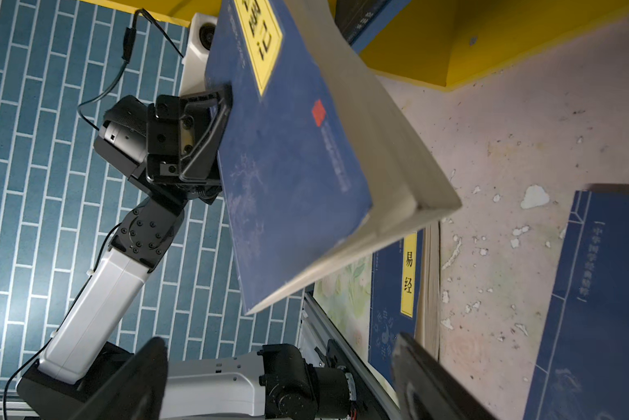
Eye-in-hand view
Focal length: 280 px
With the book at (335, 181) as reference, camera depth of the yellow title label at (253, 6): farther.
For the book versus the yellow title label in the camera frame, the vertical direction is down.
